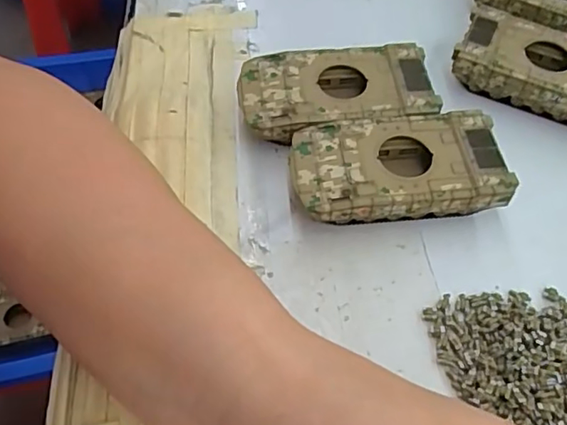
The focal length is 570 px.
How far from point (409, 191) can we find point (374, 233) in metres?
0.028

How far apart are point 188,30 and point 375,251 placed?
7.12 inches

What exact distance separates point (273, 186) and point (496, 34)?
150mm

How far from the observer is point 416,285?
0.252 m

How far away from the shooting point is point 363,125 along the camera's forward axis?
0.272 metres

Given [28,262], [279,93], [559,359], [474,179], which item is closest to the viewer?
[28,262]

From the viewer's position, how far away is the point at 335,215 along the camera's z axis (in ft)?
0.824

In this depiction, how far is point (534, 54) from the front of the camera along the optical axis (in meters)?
0.314

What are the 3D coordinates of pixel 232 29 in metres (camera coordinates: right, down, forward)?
(-0.031, -0.112, 0.344)

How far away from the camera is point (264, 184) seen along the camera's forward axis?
0.280 meters

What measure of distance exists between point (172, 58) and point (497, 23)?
184mm

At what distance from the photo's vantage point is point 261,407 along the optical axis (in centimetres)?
12.7

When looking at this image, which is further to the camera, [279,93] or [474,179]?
[279,93]

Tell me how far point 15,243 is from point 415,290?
163 mm

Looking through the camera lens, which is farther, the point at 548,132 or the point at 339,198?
the point at 548,132

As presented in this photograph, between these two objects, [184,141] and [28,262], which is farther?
[184,141]

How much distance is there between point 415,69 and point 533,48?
0.076m

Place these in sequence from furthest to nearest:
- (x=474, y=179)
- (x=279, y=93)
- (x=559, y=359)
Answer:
(x=279, y=93) > (x=474, y=179) > (x=559, y=359)

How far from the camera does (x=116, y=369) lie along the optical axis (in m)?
0.167

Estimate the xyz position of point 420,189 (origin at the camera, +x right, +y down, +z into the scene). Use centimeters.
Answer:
(6.1, -1.1, 25.2)

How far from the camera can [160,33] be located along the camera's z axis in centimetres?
33.6

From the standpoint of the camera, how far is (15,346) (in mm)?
512

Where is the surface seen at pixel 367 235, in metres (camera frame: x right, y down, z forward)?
(0.039, 0.011, 0.267)
